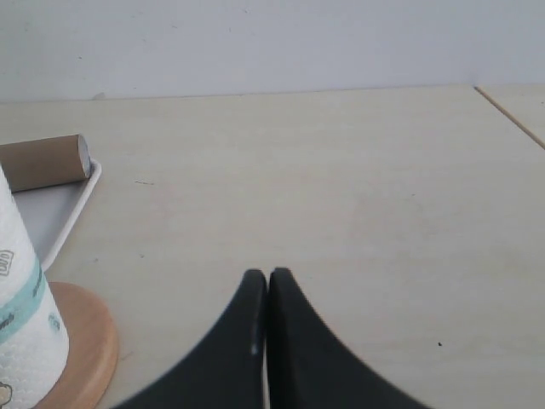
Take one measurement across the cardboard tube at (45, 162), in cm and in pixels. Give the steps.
True size: about 5.0 cm
Endpoints: (41, 139), (49, 186)
Apparent size = sqrt((49 - 41)^2 + (186 - 139)^2) = 48 px
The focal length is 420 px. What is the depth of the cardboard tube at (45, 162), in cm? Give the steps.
Depth = focal length * true size / apparent size = 420 * 5.0 / 48 = 43.8 cm
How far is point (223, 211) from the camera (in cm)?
41.7
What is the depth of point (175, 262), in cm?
36.0
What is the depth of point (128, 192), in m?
0.448
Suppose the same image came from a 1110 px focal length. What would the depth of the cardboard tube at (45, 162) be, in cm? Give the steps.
Depth = focal length * true size / apparent size = 1110 * 5.0 / 48 = 115.6 cm
